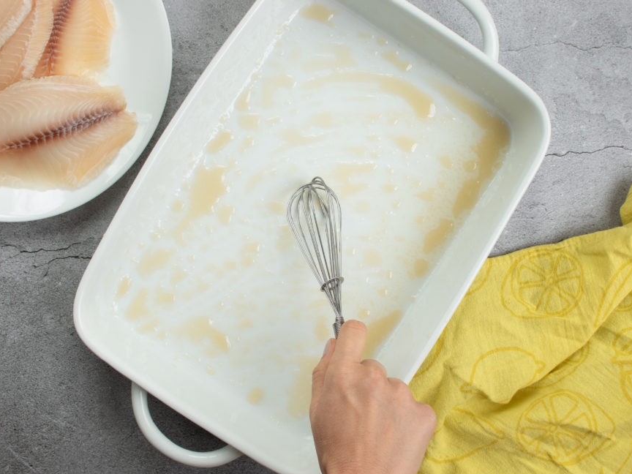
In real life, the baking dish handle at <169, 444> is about 8.6cm long.
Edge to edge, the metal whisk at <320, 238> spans 3.9cm.
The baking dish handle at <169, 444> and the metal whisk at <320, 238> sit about 20.7cm from each other.
